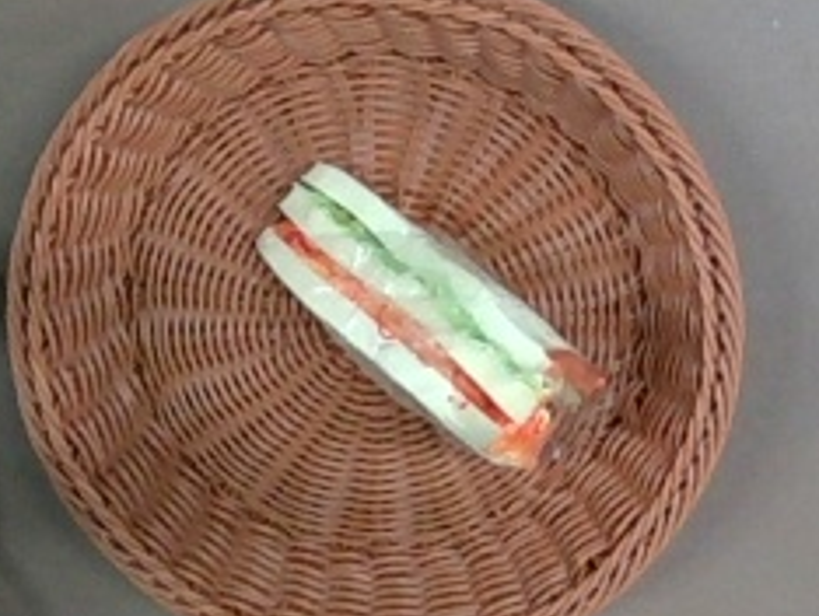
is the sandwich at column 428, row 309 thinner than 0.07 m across yes
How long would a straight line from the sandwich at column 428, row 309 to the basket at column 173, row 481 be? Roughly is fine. 0.17 m
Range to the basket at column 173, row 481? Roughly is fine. 0.59 m
